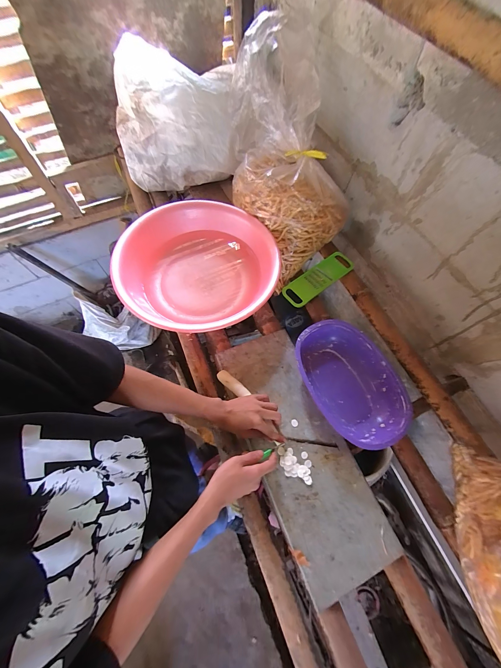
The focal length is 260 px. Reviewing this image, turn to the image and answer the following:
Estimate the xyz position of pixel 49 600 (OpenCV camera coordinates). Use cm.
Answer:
(-16.9, 22.4, 21.6)

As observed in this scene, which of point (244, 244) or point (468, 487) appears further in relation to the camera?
point (244, 244)

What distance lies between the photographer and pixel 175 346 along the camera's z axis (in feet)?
5.248

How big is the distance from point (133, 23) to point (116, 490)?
1.330m

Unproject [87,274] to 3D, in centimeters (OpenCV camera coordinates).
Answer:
(-90.8, -32.9, 142.9)

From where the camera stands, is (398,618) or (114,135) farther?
(398,618)

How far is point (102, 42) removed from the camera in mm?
807

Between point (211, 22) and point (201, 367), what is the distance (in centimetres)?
131.8

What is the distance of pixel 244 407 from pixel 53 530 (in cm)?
35.3

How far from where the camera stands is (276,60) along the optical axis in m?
0.674

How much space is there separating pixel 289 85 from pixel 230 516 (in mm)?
1465

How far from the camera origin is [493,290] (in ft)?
1.857

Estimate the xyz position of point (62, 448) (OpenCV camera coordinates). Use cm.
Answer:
(-20.6, 12.6, 28.3)

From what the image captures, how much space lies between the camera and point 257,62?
2.129 ft

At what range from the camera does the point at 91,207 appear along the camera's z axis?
47.18 inches

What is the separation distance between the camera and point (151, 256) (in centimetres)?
75.9

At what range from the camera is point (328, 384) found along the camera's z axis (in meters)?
0.656

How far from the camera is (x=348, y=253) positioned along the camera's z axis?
937mm

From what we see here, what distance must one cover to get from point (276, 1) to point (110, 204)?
3.254ft

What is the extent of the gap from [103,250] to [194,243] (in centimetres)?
82.0

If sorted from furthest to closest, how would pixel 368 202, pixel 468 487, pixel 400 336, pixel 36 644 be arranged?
pixel 368 202 → pixel 400 336 → pixel 468 487 → pixel 36 644

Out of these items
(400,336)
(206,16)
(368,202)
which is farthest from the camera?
(206,16)

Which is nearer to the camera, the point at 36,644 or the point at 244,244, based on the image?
the point at 36,644
